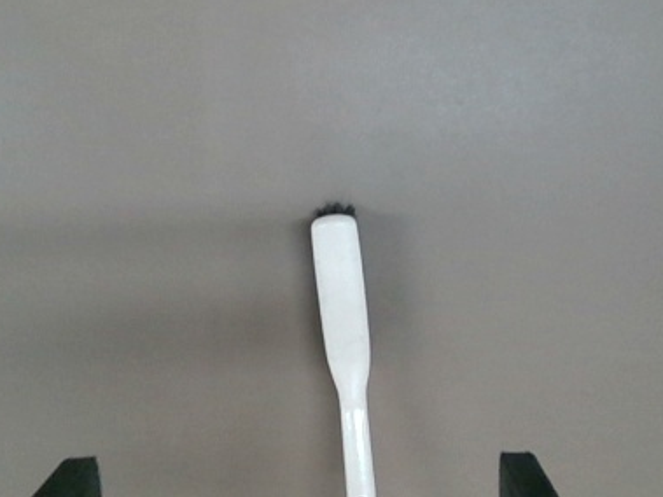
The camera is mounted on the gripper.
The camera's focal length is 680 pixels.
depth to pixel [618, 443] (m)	0.64
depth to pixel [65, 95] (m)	0.60
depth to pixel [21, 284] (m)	0.63
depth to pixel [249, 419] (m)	0.65
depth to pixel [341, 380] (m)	0.60
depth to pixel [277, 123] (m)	0.60
